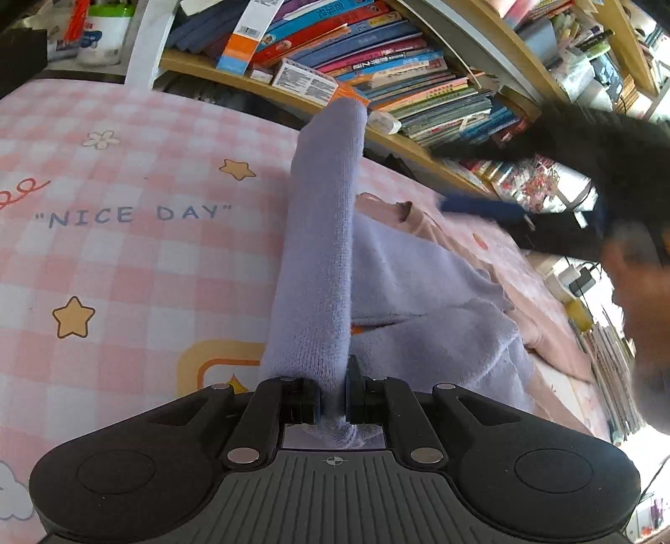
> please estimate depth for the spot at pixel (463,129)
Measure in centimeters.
53.1
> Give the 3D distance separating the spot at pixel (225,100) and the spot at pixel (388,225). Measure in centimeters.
34.2
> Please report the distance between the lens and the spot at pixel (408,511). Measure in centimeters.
4.4
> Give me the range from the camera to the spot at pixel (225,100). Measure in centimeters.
41.5
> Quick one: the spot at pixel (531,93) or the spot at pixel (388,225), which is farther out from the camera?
spot at pixel (531,93)
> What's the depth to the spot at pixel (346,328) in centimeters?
12.8
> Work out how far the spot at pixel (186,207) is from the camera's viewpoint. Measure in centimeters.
20.9
